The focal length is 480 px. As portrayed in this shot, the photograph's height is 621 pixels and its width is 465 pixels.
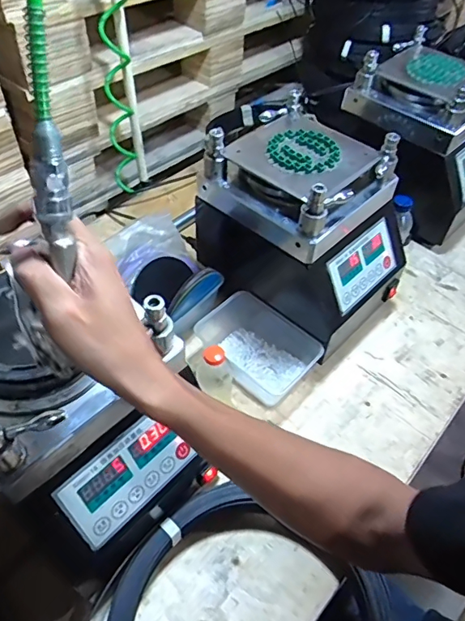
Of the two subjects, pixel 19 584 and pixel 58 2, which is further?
pixel 58 2

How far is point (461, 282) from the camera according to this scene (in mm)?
921

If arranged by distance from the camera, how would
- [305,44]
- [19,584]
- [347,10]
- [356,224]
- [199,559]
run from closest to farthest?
[19,584] → [199,559] → [356,224] → [347,10] → [305,44]

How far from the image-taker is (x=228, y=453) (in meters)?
0.343

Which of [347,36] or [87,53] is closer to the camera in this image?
[87,53]

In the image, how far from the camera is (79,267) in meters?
0.309

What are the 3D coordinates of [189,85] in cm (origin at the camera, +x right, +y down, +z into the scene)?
(-11.3, -58.4, 124.4)

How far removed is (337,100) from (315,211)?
0.677 m

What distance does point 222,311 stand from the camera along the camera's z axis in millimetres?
805

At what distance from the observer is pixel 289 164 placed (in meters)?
0.661

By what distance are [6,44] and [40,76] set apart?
26.69 inches

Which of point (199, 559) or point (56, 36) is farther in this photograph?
point (56, 36)

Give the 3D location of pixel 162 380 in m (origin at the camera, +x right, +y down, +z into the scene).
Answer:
(-0.047, 0.047, 0.323)

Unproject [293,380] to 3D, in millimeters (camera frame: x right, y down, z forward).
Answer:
(93, 107, 731)

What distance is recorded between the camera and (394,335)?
0.832 m

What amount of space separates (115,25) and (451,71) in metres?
0.615

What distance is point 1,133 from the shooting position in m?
0.876

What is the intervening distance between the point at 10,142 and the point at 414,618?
3.240 feet

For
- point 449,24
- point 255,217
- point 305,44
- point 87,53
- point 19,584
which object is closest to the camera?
point 19,584

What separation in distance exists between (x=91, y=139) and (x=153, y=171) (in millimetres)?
237

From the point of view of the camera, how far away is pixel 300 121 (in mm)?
759

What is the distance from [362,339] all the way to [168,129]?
75.8 centimetres

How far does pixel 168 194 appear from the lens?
1.053 meters
